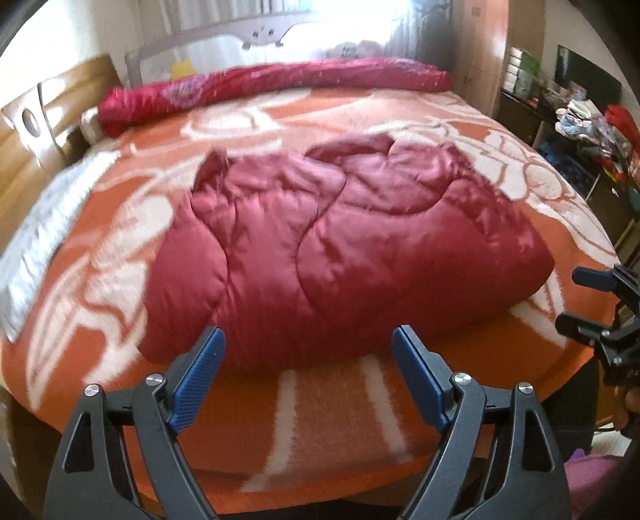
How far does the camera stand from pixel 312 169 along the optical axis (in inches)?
11.16

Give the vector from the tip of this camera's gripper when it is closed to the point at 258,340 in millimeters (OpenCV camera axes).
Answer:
(-37, 24, 44)

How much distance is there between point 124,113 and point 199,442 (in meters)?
1.268

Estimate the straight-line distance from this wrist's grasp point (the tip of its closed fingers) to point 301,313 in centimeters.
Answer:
4.8

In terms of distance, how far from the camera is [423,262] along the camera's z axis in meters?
0.188

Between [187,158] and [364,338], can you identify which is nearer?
[364,338]

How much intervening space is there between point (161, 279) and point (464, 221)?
306mm

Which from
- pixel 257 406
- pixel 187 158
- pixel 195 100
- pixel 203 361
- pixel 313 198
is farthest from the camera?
pixel 195 100

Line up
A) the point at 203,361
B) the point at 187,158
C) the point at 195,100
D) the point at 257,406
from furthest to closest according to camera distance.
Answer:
the point at 195,100
the point at 187,158
the point at 257,406
the point at 203,361

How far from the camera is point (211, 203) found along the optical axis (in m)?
0.261

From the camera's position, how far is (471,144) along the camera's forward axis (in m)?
0.553

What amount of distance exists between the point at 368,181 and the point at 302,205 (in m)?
0.081

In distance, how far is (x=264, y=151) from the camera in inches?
20.45

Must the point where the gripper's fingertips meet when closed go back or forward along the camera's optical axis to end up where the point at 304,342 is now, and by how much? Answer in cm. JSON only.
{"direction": "forward", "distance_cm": 4.8}

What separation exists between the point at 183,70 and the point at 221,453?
74.31 inches

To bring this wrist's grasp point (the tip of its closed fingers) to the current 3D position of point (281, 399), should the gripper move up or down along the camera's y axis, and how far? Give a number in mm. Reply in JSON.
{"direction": "down", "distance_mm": 97}

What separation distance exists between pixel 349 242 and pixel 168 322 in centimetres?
16.5

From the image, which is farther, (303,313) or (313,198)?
(313,198)

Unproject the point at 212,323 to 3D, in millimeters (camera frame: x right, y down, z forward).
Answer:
(-73, 47, 174)

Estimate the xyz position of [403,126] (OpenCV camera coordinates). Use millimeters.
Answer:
(281, -395, 603)

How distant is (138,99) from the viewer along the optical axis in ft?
2.452

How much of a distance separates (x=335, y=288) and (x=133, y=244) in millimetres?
384

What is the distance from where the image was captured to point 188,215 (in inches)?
9.77

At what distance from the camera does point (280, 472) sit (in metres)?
0.177

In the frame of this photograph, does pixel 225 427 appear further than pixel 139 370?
No

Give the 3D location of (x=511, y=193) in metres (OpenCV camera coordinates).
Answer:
(0.466, -0.155, 0.403)

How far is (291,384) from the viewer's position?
0.711ft
